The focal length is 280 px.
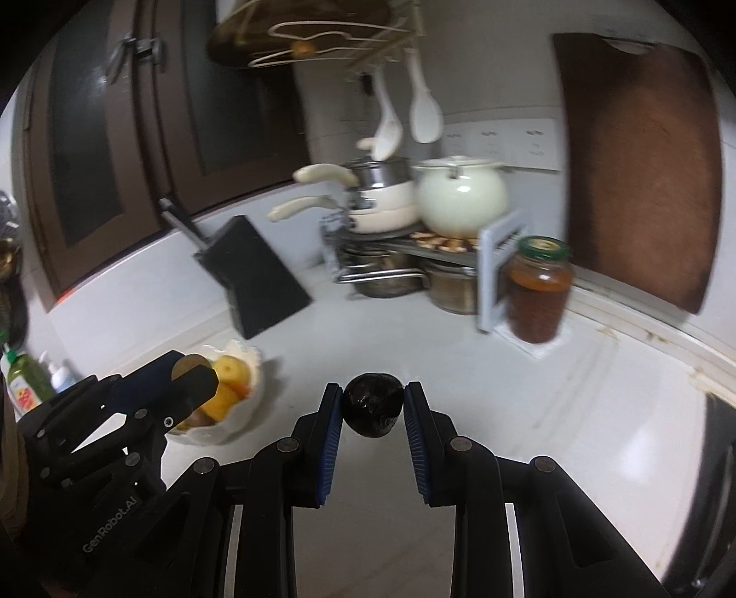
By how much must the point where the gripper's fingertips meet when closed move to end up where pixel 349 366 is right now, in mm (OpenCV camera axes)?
(-35, 39, 295)

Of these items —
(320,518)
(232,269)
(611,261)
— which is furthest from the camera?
(232,269)

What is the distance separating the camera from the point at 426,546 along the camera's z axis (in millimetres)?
187

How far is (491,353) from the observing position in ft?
1.28

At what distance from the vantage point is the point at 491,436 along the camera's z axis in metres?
0.28

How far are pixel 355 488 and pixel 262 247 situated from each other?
1.418 ft

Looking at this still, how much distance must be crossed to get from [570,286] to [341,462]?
368 mm

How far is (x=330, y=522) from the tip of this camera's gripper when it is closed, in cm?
19.1

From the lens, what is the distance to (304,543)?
201 mm

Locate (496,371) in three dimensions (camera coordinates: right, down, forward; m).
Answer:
(0.170, 0.075, 0.357)

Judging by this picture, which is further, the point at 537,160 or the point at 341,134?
the point at 341,134

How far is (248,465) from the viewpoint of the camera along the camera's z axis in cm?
7.1

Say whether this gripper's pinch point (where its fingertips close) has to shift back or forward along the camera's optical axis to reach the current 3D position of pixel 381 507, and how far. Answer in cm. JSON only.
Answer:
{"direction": "forward", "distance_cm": 10.1}

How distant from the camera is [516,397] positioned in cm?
31.1

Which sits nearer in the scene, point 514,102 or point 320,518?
point 320,518

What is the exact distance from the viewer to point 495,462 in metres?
0.07

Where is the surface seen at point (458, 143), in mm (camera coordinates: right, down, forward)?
(172, -345, 471)

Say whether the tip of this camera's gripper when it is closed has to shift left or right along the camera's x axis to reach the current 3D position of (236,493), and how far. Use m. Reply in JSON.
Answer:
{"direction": "left", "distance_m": 0.039}

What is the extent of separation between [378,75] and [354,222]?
311 mm

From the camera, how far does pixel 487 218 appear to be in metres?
0.39

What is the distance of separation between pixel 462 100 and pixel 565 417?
1.827ft

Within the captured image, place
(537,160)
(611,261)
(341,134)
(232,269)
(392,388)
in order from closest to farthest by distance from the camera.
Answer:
1. (392,388)
2. (611,261)
3. (537,160)
4. (232,269)
5. (341,134)

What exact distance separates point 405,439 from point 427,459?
0.802ft

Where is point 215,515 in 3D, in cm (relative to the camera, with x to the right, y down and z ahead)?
(-4.0, 5.1, 5.1)

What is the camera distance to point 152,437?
77 mm

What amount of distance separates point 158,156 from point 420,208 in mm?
585

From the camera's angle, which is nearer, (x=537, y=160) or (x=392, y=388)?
(x=392, y=388)
